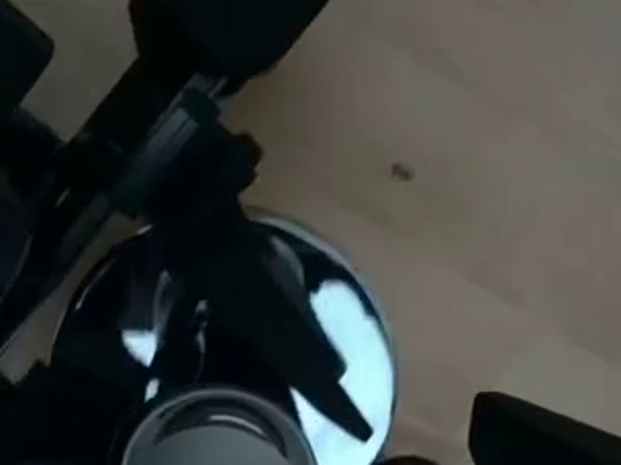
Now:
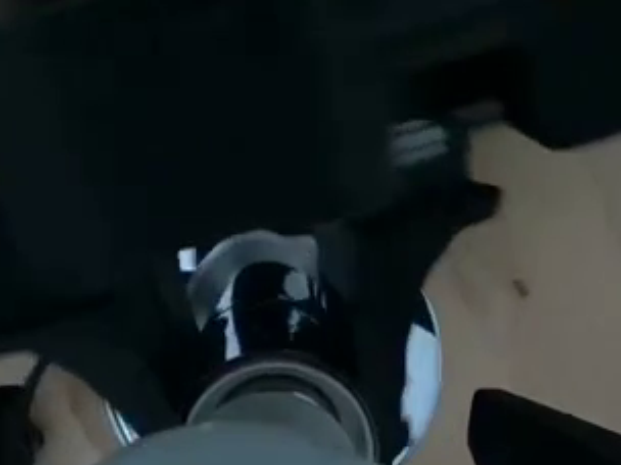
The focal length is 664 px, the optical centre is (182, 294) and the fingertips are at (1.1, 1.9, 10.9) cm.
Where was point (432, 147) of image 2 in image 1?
[186, 127]
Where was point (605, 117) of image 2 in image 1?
[277, 22]
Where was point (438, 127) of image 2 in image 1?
[179, 110]
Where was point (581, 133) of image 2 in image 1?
[269, 49]
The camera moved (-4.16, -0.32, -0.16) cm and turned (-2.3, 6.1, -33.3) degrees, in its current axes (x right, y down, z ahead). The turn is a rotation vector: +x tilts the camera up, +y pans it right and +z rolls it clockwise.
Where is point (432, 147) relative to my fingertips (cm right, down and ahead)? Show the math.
Same point in image 1: (186, 127)
Lens distortion: small
With the camera's turn undone = (186, 127) rotated by (2.3, -6.1, 33.3) degrees = (218, 110)
Shift in x = 218 - 432 = -214 px
Pixels from centre = 218 - 182 = 36 px
Depth = (focal length * move right - pixels from centre * move ahead) / shift = (664 * (-4.16) - 36 * (-0.16)) / (-214) = (-2762.24 - (-5.76)) / (-214) = -2756.48 / (-214) = 12.9 cm
Right of the camera = (x - centre x) * depth / focal length = (432 - 182) * 12.9 / 664 = 4.9 cm
Down from the camera = (y - centre y) * depth / focal length = (147 - 294) * 12.9 / 664 = -2.9 cm
Offset = (right, down, depth) - fingertips = (4.9, -2.9, 12.9) - (1.1, 1.9, 10.9) = (3.8, -4.8, 2.0) cm
Is that point where the fingertips would close? no
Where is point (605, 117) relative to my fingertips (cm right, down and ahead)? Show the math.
Same point in image 1: (277, 22)
Lens distortion: small
With the camera's turn undone = (277, 22) rotated by (2.3, -6.1, 33.3) degrees = (350, 75)
Shift in x = 350 - 605 = -255 px
Pixels from centre = 350 - 182 = 168 px
Depth = (focal length * move right - pixels from centre * move ahead) / shift = (664 * (-4.16) - 168 * (-0.16)) / (-255) = (-2762.24 - (-26.88)) / (-255) = -2735.36 / (-255) = 10.7 cm
Right of the camera = (x - centre x) * depth / focal length = (605 - 182) * 10.7 / 664 = 6.8 cm
Down from the camera = (y - centre y) * depth / focal length = (117 - 294) * 10.7 / 664 = -2.9 cm
Offset = (right, down, depth) - fingertips = (6.8, -2.9, 10.7) - (1.1, 1.9, 10.9) = (5.7, -4.8, -0.2) cm
Is that point where the fingertips would close? no
